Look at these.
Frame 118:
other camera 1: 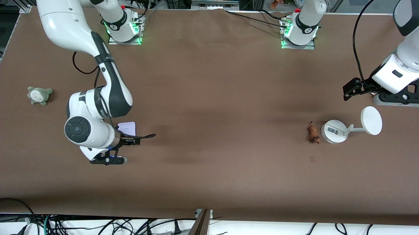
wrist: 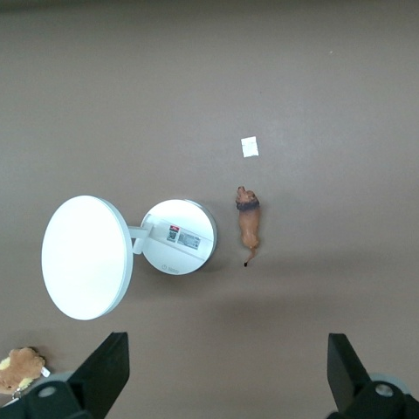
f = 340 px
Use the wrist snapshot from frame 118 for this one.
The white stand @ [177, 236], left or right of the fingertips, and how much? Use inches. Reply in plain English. Measured sideways from the fingers, the position of the white stand @ [177, 236] is 4 inches to the left.
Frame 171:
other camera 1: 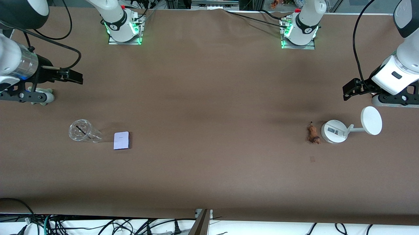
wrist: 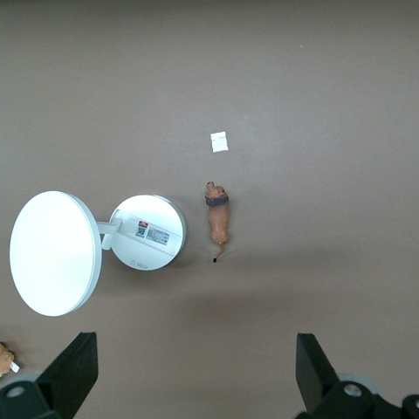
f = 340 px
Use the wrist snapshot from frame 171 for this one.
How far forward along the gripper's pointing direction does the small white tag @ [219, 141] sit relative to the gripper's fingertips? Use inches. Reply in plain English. Depth-wise, along the approach, the small white tag @ [219, 141] lies in front of the fingers by 15 inches.
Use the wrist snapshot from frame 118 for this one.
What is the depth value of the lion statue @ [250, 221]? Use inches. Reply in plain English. From where the picture was taken, the lion statue @ [250, 221] is about 19 inches away.
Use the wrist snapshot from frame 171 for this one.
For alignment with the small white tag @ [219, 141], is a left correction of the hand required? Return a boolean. False
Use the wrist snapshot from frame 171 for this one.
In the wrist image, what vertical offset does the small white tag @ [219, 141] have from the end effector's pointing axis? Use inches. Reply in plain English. Measured in the wrist cam image, the small white tag @ [219, 141]'s vertical distance from the end effector's aim line is 6 inches up.
